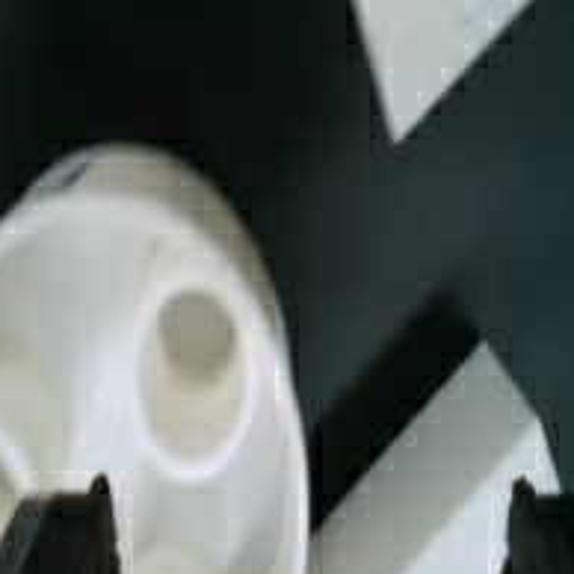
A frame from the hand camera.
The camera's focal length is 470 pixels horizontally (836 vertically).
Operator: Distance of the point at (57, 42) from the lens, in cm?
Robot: 12 cm.
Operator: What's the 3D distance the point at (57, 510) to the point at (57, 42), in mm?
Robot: Straight line: 77 mm.
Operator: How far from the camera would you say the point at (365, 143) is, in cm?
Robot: Approximately 14 cm.
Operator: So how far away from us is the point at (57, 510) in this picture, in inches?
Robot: Close to 3 in.
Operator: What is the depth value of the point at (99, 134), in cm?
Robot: Close to 13 cm.
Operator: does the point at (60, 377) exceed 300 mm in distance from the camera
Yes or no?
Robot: no
